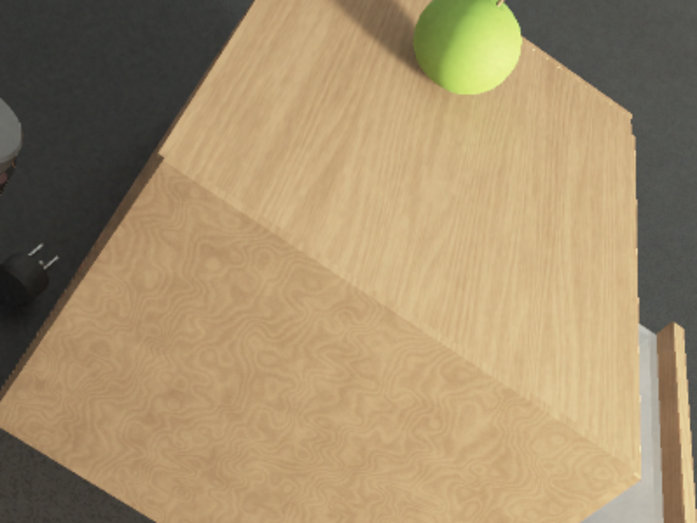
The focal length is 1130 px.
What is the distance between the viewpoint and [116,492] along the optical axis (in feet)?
2.143

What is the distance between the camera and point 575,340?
0.608 m

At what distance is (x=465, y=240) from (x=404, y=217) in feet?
0.132

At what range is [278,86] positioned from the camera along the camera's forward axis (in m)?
0.602

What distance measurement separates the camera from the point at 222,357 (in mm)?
572

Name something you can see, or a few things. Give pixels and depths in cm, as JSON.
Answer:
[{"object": "plug", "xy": [21, 277], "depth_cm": 68.5}]

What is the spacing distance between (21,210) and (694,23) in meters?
1.384

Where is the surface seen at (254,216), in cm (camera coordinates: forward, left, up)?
(51.9, 4.4, 2.1)

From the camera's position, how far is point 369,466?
59.8 cm

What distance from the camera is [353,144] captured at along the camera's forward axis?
60.7 cm

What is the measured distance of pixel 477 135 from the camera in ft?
2.273

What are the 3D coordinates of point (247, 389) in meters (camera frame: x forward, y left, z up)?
(0.582, 0.053, -0.066)

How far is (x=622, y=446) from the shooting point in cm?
57.0
